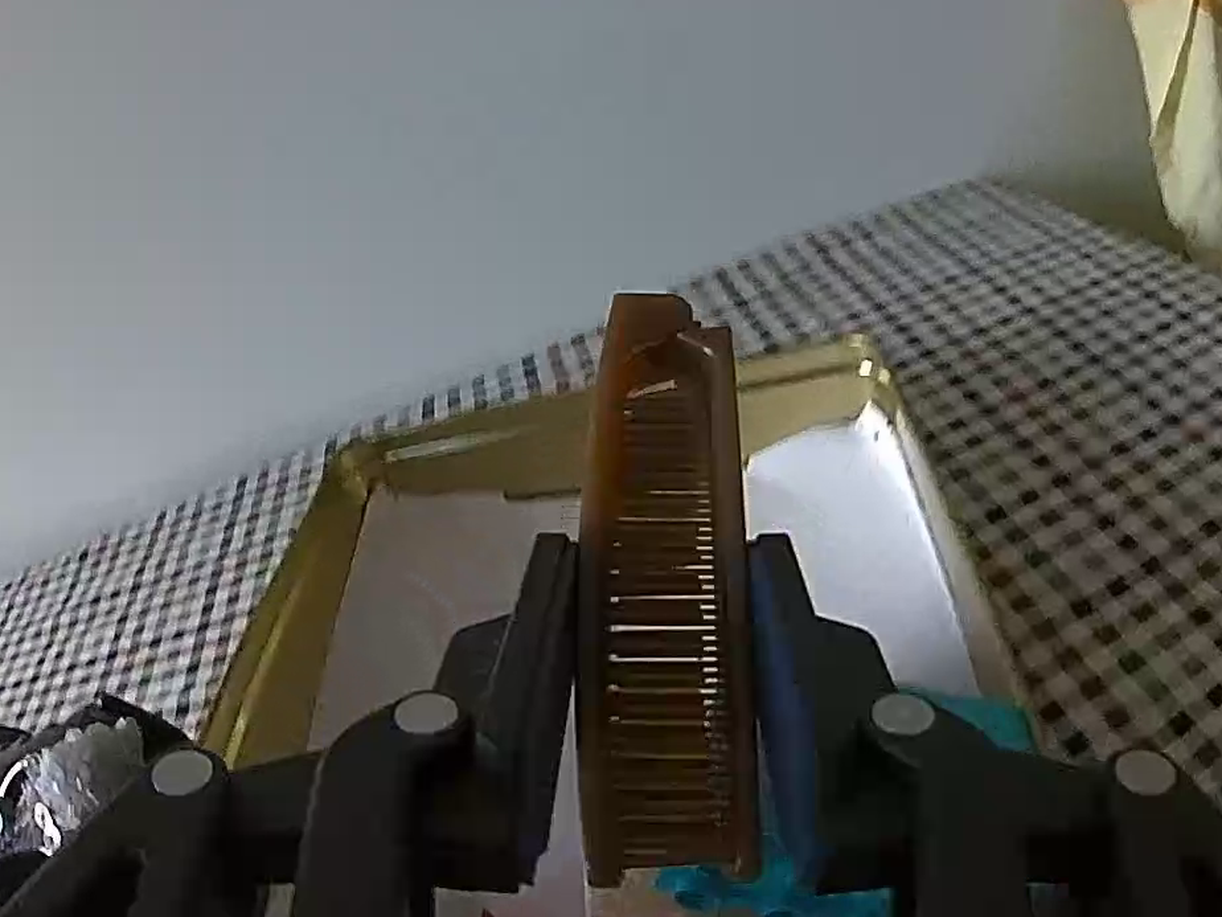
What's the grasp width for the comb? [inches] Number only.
0.9

